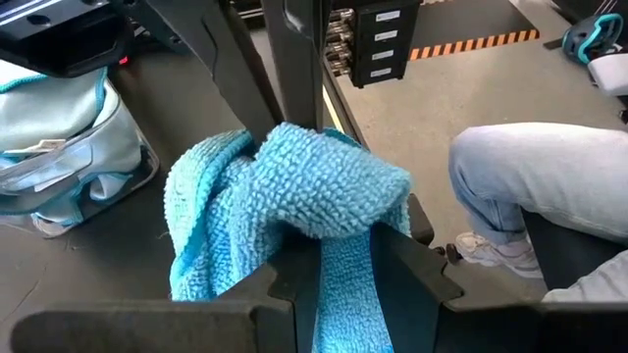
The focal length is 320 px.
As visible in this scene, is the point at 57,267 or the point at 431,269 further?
the point at 57,267

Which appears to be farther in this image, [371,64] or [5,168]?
[371,64]

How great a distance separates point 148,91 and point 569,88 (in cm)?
184.9

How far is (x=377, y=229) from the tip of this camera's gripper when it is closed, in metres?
0.01

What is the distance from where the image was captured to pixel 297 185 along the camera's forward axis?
0.08 m

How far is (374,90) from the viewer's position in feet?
5.18

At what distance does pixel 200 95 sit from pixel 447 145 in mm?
1190

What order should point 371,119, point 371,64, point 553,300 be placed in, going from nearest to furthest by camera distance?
1. point 553,300
2. point 371,64
3. point 371,119

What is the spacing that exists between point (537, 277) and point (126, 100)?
3.628 ft

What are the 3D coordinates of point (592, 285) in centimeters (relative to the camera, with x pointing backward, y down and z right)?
(-49.0, 16.6, 42.9)

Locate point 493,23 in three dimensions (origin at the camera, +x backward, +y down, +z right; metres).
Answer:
(-1.801, -0.897, 1.010)

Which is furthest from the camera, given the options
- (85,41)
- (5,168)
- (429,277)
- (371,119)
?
(371,119)

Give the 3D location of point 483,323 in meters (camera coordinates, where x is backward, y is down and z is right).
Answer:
(-0.046, 0.021, 0.024)

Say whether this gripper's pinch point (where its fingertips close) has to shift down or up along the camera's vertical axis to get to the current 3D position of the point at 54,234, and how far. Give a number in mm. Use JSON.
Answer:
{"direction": "down", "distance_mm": 42}

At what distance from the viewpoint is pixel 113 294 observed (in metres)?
0.31

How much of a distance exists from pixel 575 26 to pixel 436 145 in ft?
3.20

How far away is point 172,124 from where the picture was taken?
0.42m

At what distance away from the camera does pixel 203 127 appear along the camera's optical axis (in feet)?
1.38

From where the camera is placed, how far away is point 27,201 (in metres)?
0.30

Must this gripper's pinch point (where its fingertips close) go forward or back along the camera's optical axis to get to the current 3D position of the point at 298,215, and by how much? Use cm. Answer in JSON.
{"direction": "back", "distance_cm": 2.7}

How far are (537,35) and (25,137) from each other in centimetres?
221.2

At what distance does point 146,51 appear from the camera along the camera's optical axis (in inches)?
19.93

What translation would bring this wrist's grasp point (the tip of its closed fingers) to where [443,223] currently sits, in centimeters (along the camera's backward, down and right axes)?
(-108.7, 14.5, 46.7)

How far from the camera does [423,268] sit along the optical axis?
0.07 meters

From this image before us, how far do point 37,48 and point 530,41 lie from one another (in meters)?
2.17

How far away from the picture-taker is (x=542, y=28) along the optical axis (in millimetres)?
1757

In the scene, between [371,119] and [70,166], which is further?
[371,119]
